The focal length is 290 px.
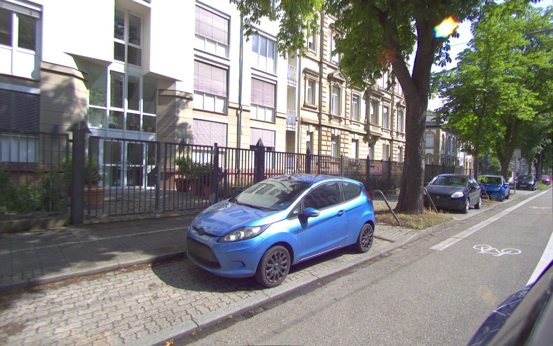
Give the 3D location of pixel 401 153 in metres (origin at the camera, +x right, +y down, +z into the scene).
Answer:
(14.54, -1.78, 32.24)

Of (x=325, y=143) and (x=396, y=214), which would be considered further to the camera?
(x=325, y=143)

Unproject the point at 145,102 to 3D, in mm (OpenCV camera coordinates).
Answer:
(-7236, -3679, 16251)

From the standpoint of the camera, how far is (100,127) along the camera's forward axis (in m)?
12.4

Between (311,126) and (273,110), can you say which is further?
(311,126)

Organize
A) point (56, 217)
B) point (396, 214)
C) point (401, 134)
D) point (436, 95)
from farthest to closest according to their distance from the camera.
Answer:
1. point (401, 134)
2. point (436, 95)
3. point (396, 214)
4. point (56, 217)

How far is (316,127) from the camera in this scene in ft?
71.1

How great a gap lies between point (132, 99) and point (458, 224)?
16.1 m

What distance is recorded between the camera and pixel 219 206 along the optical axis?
4.71 metres

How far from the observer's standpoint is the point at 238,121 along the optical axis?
16.7m

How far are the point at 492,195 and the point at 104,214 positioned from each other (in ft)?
62.8

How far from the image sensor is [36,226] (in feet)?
19.3

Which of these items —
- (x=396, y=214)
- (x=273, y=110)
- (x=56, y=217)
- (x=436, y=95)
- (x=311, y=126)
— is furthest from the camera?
(x=311, y=126)

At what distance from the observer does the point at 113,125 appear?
1281 centimetres

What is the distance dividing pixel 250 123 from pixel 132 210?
398 inches

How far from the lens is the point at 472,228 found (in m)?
8.10

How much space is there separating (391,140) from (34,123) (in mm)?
29204

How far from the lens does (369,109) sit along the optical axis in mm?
26674

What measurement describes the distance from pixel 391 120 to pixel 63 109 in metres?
28.5

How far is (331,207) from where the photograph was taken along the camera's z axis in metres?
4.84

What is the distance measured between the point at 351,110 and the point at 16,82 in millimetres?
21843

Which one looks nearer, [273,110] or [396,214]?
[396,214]

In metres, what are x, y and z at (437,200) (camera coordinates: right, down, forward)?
(6.37, 1.13, 11.02)
